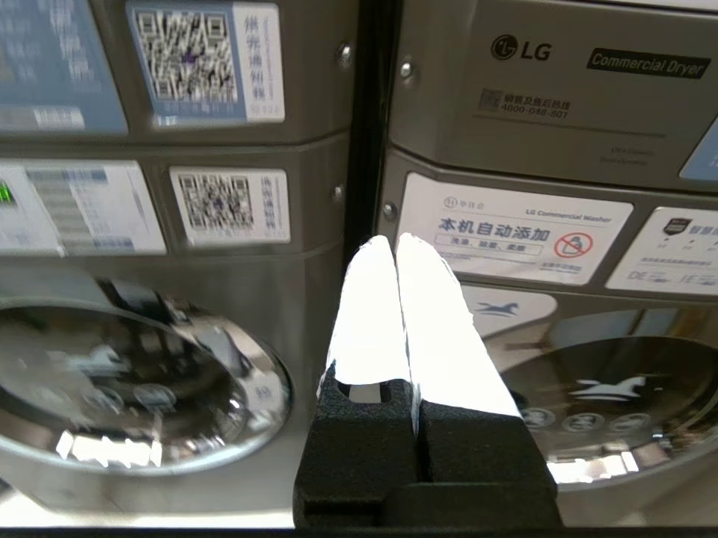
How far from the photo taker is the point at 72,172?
40.5 cm

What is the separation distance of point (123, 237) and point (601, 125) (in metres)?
0.43

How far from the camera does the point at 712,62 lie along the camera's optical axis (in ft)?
1.06

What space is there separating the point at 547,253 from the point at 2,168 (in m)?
0.48

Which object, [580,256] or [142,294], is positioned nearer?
[580,256]

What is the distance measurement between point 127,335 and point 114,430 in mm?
282

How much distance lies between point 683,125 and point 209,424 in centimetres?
75.0

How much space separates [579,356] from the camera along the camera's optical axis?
0.63 meters

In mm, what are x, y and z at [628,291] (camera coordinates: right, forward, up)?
(277, 500, -23)

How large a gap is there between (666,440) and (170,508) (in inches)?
39.68

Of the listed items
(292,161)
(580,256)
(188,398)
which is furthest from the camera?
(188,398)

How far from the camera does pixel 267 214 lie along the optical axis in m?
0.46

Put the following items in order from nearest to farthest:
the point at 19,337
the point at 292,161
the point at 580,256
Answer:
the point at 292,161 < the point at 580,256 < the point at 19,337

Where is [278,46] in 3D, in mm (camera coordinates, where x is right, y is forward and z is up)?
(-57, 344, 158)

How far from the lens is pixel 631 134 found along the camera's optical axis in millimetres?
367

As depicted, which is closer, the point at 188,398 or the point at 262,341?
the point at 262,341

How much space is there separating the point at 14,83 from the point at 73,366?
439 mm

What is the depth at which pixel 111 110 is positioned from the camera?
366mm

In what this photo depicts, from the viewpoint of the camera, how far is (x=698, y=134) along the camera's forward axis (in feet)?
1.20

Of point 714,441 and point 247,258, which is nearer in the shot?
point 247,258

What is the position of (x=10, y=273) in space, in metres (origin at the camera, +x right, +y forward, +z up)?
(-0.362, 0.497, -0.004)

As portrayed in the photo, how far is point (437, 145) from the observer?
387 millimetres

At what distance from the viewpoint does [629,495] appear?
1.04 m
